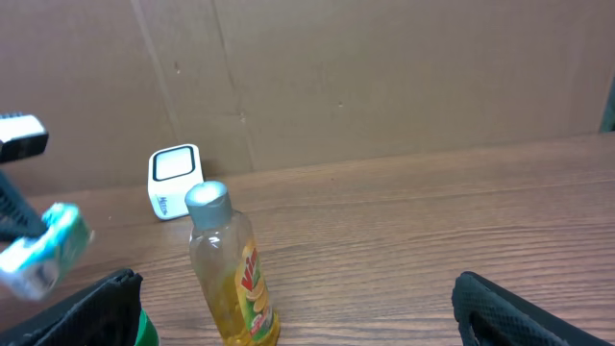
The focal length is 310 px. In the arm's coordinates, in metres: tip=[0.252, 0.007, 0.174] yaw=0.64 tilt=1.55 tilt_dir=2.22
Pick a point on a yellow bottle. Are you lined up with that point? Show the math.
Yellow bottle: pixel (225, 259)
Going straight down, the gripper lands: below the image
Gap right in the image ≈ -0.071 m
Gap up in the image ≈ 0.107 m
Image right, in the arm's axes = (cos(yaw), sin(yaw)) = (cos(0.64), sin(0.64)) = (0.802, 0.597)
Image up, in the arm's axes = (-sin(yaw), cos(yaw)) = (-0.597, 0.802)
Move = gap right * image right + gap up * image up = -0.071 * (0.802, 0.597) + 0.107 * (-0.597, 0.802) = (-0.121, 0.043) m
New position = tip + move = (0.252, 0.007) + (-0.121, 0.043) = (0.131, 0.050) m
Length of the move = sqrt((-0.121)^2 + 0.043^2) = 0.128 m
Lined up (within 0.02 m)? 0.128 >= 0.02, so no
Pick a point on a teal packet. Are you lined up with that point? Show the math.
Teal packet: pixel (36, 259)
Going straight down, the gripper lands: below the image
Gap right in the image ≈ -0.252 m
Gap up in the image ≈ 0.139 m
Image right, in the arm's axes = (cos(yaw), sin(yaw)) = (cos(0.64), sin(0.64)) = (0.802, 0.597)
Image up, in the arm's axes = (-sin(yaw), cos(yaw)) = (-0.597, 0.802)
Move = gap right * image right + gap up * image up = -0.252 * (0.802, 0.597) + 0.139 * (-0.597, 0.802) = (-0.285, -0.039) m
New position = tip + move = (0.252, 0.007) + (-0.285, -0.039) = (-0.033, -0.032) m
Length of the move = sqrt((-0.285)^2 + (-0.039)^2) = 0.288 m
Lined up (within 0.02 m)? 0.288 >= 0.02, so no
